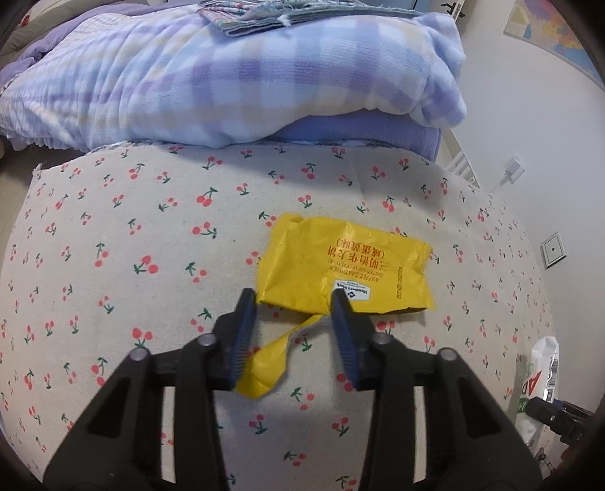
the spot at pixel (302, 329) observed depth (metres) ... 0.126
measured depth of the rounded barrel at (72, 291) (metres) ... not in the image
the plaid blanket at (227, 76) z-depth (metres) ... 0.126
